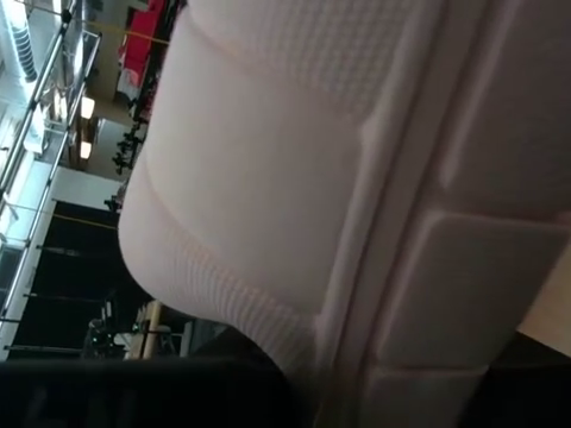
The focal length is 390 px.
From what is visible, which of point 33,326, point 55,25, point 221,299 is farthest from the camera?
point 55,25

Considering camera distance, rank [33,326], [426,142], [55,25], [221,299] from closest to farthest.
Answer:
[426,142] < [221,299] < [33,326] < [55,25]

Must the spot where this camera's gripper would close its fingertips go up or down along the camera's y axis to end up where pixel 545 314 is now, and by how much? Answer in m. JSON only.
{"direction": "down", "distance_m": 0.032}

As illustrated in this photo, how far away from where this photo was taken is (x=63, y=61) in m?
4.414

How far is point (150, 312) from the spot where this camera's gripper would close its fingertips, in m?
2.409

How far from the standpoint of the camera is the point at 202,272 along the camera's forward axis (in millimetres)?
68

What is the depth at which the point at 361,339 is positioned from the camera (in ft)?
0.186

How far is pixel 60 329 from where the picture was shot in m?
3.736

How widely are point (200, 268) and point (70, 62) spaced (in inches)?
206.44

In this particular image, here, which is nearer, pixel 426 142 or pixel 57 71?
pixel 426 142

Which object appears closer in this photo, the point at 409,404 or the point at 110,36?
the point at 409,404

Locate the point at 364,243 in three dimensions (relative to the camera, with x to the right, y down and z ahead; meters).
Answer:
(0.011, 0.004, 0.052)

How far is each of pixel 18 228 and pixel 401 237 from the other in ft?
15.862

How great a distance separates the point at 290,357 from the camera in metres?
0.063

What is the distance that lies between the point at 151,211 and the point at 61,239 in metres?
4.496

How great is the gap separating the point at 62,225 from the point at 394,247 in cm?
457.8

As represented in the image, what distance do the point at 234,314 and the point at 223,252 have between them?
0.035 feet

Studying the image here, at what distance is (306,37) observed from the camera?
0.156 feet

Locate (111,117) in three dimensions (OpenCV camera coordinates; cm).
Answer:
(-195.5, -109.3, 450.4)

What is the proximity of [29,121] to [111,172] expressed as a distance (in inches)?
37.30

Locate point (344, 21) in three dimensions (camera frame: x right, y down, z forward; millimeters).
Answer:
(7, -23, 45)

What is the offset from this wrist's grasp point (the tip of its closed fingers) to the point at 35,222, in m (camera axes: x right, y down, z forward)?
(-2.553, 0.072, 3.990)

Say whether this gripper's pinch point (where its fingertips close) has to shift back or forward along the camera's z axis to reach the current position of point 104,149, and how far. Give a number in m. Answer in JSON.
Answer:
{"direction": "forward", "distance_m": 4.455}

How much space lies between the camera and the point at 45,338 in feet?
12.113

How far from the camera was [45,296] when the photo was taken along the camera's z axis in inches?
149.60

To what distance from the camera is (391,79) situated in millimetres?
44
